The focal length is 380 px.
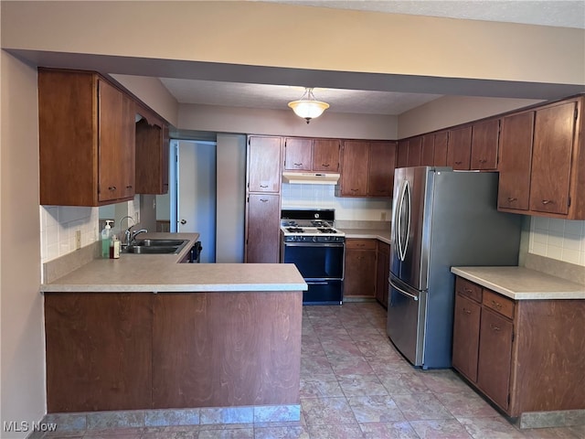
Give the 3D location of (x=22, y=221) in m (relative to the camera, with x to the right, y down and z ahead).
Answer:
(-1.43, 0.01, 2.01)

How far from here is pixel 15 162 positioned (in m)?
1.94

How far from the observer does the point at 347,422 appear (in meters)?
2.46

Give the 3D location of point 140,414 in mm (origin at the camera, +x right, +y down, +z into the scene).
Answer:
(-944, 1210, 2357)

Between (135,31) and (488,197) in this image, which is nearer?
(135,31)

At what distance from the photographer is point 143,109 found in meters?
3.23

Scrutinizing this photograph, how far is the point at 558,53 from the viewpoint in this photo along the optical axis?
7.09ft

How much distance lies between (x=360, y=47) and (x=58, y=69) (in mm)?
1669

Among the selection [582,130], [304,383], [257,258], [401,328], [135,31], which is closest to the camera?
[135,31]

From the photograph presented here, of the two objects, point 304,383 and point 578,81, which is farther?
point 304,383

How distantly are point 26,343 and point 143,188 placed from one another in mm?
1973

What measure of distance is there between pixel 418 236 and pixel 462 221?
0.36 meters

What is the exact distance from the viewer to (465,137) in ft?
11.6

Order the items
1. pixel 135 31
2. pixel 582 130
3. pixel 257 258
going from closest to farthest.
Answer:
pixel 135 31
pixel 582 130
pixel 257 258

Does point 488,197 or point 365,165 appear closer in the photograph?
point 488,197

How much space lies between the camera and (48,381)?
228cm

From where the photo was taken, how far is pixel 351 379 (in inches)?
119

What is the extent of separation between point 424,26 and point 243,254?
3.82 meters

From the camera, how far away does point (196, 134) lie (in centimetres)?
522

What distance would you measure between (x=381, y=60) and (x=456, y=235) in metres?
1.65

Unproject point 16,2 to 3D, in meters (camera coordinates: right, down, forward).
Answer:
(-1.33, -1.04, 1.83)

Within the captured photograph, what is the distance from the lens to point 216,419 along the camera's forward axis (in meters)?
2.40

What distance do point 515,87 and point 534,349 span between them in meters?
1.65
